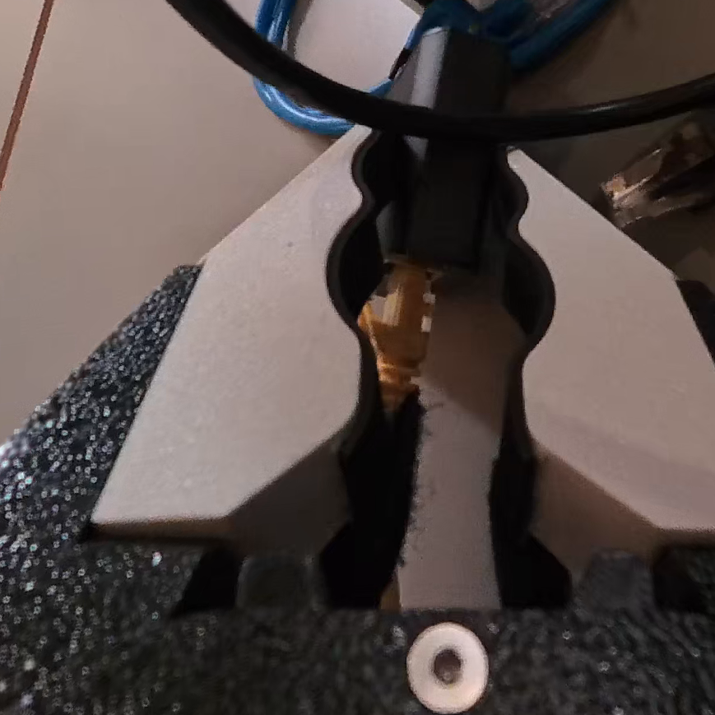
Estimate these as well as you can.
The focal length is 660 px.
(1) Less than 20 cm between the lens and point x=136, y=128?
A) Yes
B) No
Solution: B) No
